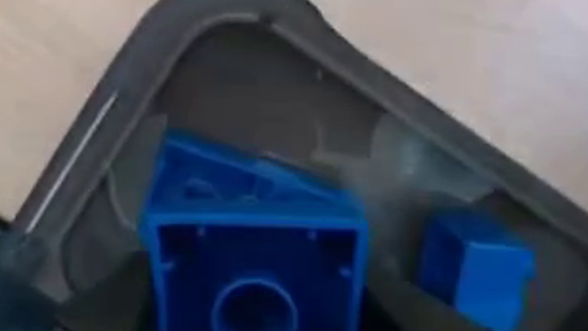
What's the distance from my viewpoint to the oblong blue block located at (251, 301)? Use mm. Roughly is fine.
89
Please estimate how far the oblong blue block located at (251, 301) lies from the grey bin located at (219, 4). Use mm. Roughly is fine.
133
Depth of the grey bin located at (219, 4) from the viewer? Use mm. Roughly is fine.
200
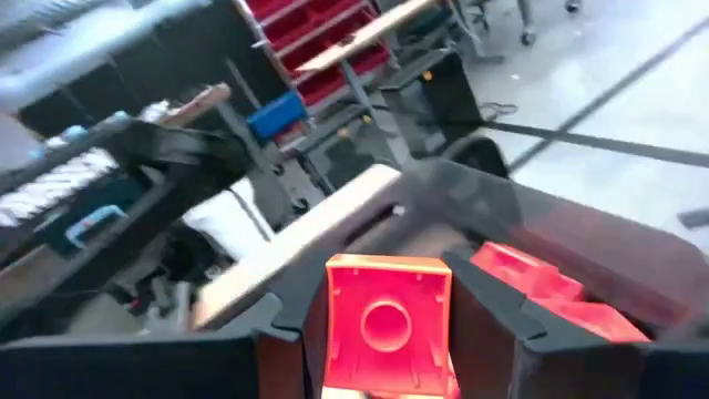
What's the distance from my viewpoint to the orange block located at (388, 317)? Use mm. Roughly is fine.
88
Please estimate how far the orange block located at (388, 317) lies from pixel (208, 297). Use mm. Roughly is fine.
414
Depth of pixel (506, 108) from the viewer? Use mm. Roughly is fine.
2333
